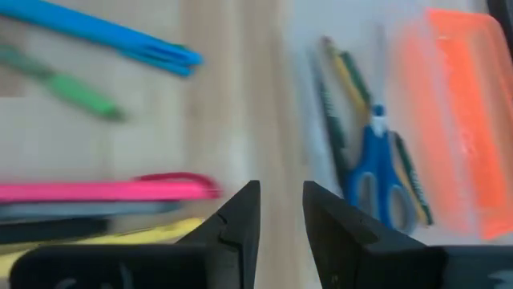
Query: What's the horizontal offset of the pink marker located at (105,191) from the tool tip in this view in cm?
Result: left 9.7
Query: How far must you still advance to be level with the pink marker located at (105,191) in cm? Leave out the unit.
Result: 3.3
